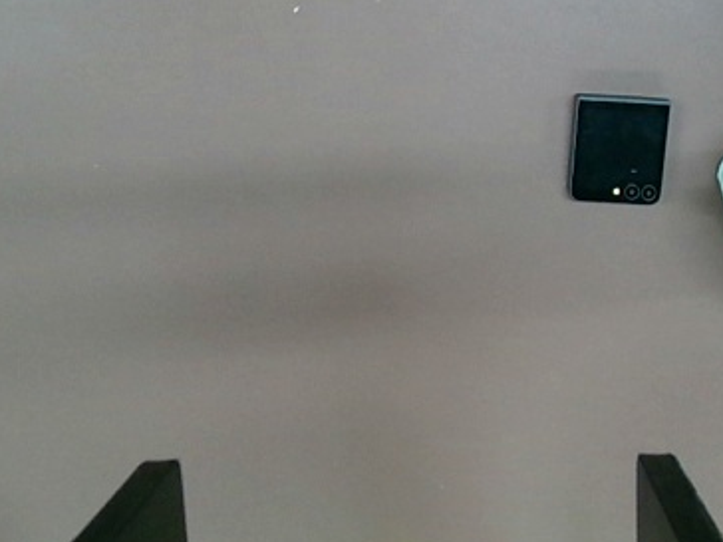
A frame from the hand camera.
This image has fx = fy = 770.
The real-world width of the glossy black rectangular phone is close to 7.3 cm.
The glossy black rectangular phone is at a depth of 59.6 cm.
